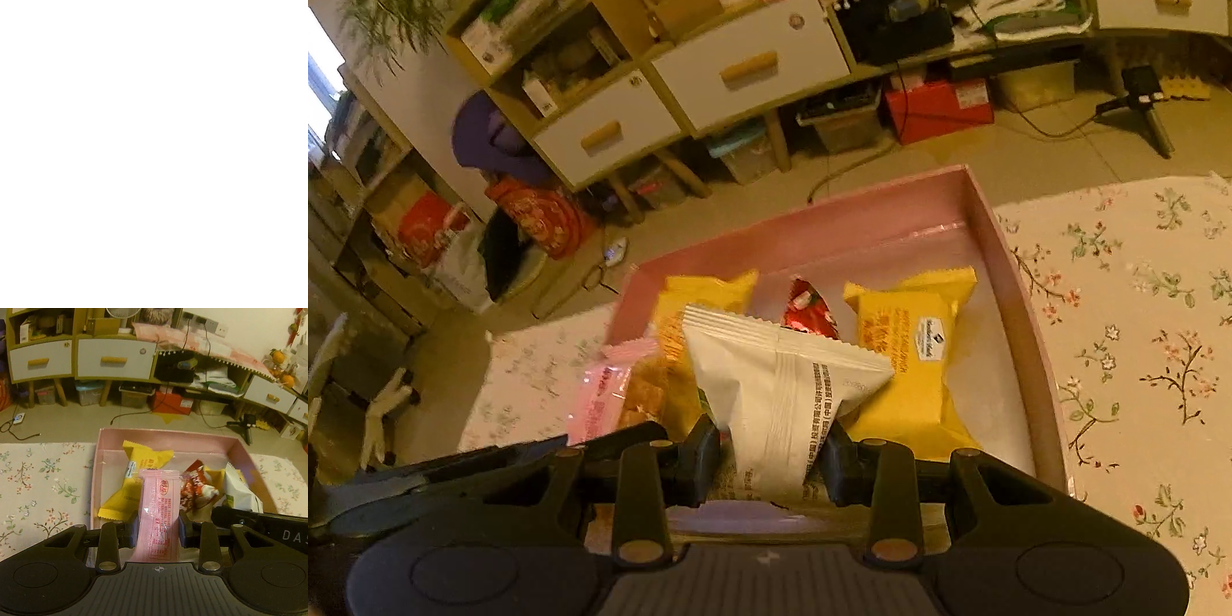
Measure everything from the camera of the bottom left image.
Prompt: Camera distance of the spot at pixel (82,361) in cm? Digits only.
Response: 69.5

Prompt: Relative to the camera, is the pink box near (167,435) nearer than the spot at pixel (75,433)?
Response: Yep

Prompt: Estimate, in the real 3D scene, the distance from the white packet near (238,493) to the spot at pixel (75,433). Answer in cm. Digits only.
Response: 78.5

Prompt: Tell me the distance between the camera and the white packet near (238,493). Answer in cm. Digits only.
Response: 14.7

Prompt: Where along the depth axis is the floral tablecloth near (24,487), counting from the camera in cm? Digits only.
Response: 21.2

